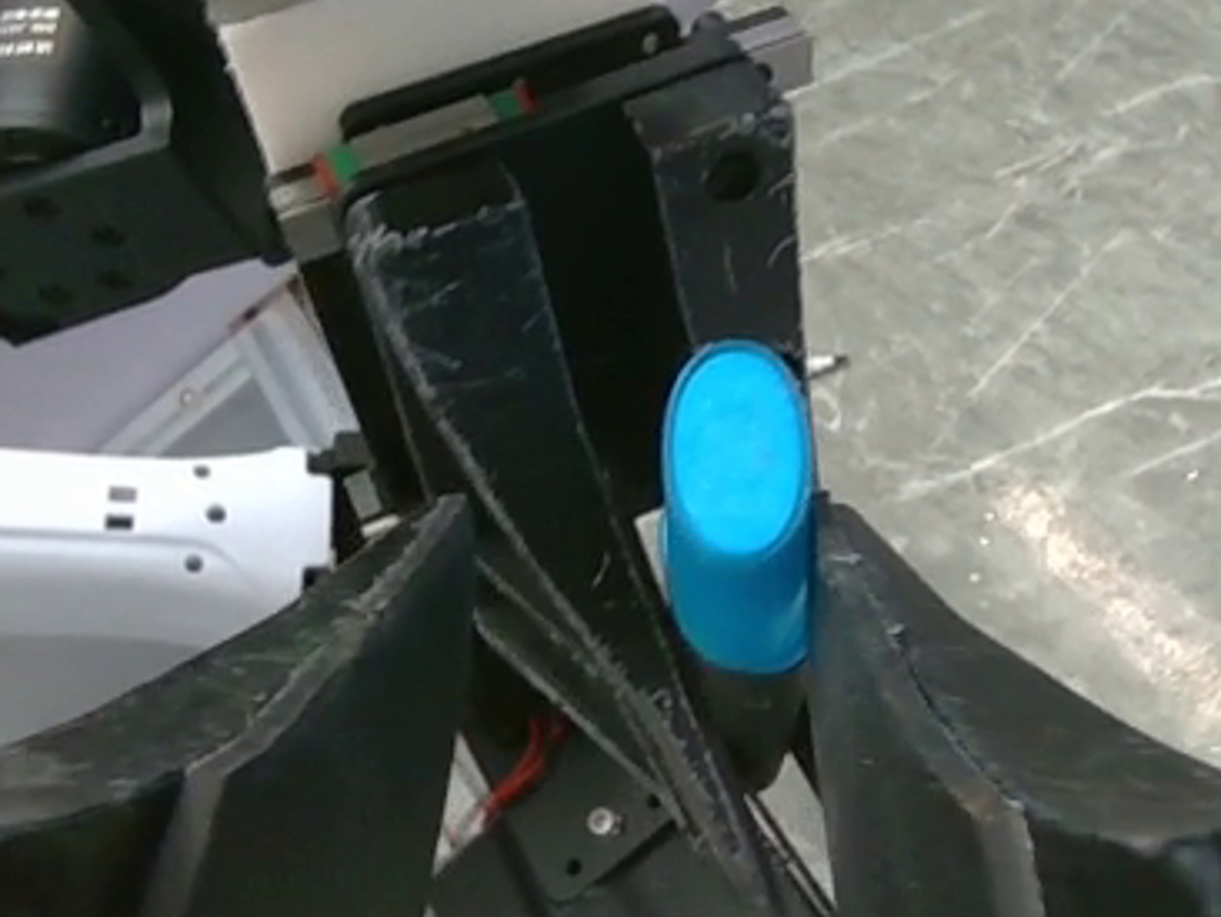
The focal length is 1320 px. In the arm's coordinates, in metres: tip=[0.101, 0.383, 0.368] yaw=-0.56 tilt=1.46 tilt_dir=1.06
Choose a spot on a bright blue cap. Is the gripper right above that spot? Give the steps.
Bright blue cap: at (735, 415)
Going straight down, the gripper lands at: (770, 666)
Gap right in the image ≈ 0.018 m, after correcting for the viewing angle (in raw pixels, the point is left of the landing spot)
Gap up in the image ≈ 0.004 m
Image right, in the arm's axes = (cos(yaw), sin(yaw)) = (cos(-0.56), sin(-0.56)) = (0.847, -0.531)
Image up, in the arm's axes = (-sin(yaw), cos(yaw)) = (0.531, 0.847)
Move = gap right × image right + gap up × image up = 0.018 × (0.847, -0.531) + 0.004 × (0.531, 0.847) = (0.017, -0.006) m
Target = tip + move = (0.101, 0.383) + (0.017, -0.006) = (0.118, 0.377) m
Length of the move = √(0.017² + (-0.006)²) = 0.018 m
Lined up (within 0.02 m)? 0.018 < 0.02, so yes
